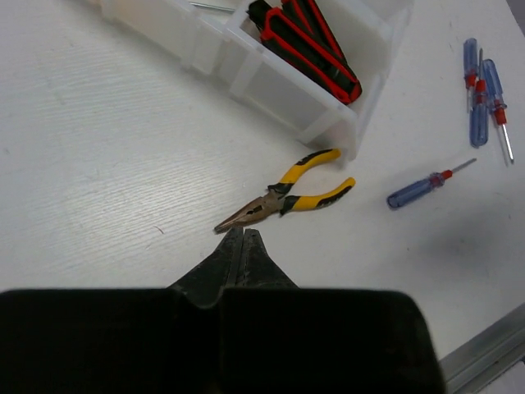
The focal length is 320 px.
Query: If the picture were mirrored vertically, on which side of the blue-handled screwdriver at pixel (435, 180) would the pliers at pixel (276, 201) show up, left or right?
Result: left
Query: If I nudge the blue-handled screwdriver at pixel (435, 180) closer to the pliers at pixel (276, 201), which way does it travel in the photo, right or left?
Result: left
